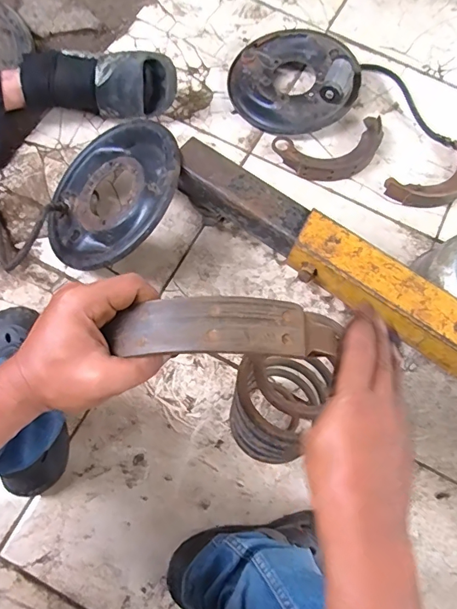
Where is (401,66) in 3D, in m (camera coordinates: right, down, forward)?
(0.390, -0.536, 0.995)

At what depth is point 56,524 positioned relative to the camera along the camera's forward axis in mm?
643

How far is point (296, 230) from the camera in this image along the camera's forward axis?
0.656m

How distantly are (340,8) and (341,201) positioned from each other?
0.509 m

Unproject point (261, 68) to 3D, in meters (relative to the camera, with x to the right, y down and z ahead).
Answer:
(0.070, -0.499, 0.934)

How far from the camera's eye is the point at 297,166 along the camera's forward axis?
865mm

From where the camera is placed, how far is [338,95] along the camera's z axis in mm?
860

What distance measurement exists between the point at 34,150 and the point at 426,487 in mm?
934

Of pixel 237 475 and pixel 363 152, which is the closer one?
pixel 237 475

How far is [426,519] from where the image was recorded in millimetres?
684

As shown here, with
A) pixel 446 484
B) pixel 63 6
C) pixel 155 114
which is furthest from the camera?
pixel 63 6

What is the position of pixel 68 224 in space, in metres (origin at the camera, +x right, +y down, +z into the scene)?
(-0.277, -0.139, 0.764)

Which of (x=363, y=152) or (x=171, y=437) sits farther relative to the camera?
(x=363, y=152)

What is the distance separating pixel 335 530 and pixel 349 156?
75.9 centimetres

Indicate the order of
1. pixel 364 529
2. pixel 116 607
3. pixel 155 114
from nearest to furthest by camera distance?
pixel 364 529
pixel 116 607
pixel 155 114

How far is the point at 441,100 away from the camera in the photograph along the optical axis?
967 mm

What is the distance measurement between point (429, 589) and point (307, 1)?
1206 mm

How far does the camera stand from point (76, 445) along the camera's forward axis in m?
0.683

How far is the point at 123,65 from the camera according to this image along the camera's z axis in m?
0.804

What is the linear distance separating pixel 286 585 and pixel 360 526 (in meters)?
0.234

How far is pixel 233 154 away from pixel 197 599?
0.751 metres

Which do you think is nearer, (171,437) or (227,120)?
(171,437)

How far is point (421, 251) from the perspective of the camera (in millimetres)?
841
